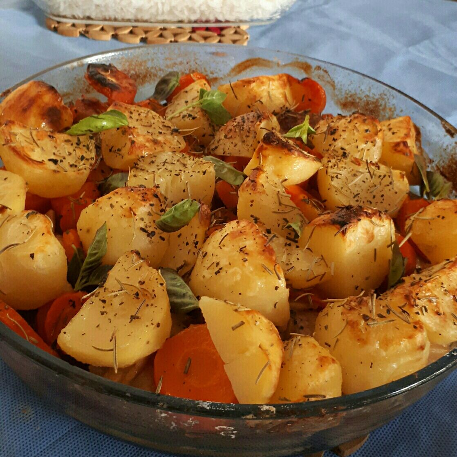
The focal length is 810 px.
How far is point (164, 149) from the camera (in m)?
0.480
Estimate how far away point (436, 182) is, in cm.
51.6
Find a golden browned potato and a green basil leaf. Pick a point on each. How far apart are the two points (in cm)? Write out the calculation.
Golden browned potato: pixel (121, 317), depth ≈ 36.9 cm
Green basil leaf: pixel (92, 256), depth ≈ 40.4 cm
Gap across the image ≈ 3.2 cm
Depth gap = 40.4 - 36.9 = 3.5 cm
Straight-line distance = √(gap across the image² + depth gap²) = √(3.2² + 3.5²) = 4.7 cm
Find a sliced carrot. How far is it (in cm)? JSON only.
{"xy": [192, 368], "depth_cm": 37.2}
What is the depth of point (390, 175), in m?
0.472
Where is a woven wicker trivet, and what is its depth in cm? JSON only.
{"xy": [151, 34], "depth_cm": 77.4}
